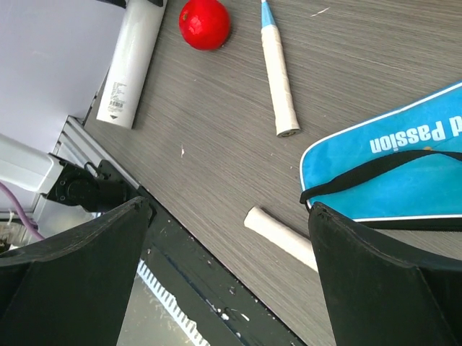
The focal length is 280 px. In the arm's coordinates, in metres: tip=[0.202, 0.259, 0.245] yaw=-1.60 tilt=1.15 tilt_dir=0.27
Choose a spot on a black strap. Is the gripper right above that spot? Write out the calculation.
Black strap: pixel (379, 166)
Spot straight below the gripper: (336, 217)
Error right in the picture ≈ 0.052 m
Error up in the picture ≈ 0.054 m
Picture right, in the arm's axes = (cos(yaw), sin(yaw)) = (cos(-1.60), sin(-1.60)) = (-0.029, -1.000)
Picture up, in the arm's axes = (-sin(yaw), cos(yaw)) = (1.000, -0.029)
Move = error right × picture right + error up × picture up = 0.052 × (-0.029, -1.000) + 0.054 × (1.000, -0.029) = (0.052, -0.054) m
Goal = tip + move = (0.202, 0.259) + (0.052, -0.054) = (0.254, 0.205) m
Length of the move = √(0.052² + (-0.054)²) = 0.075 m
Lined up (within 0.02 m)? 0.075 ≥ 0.02, so no
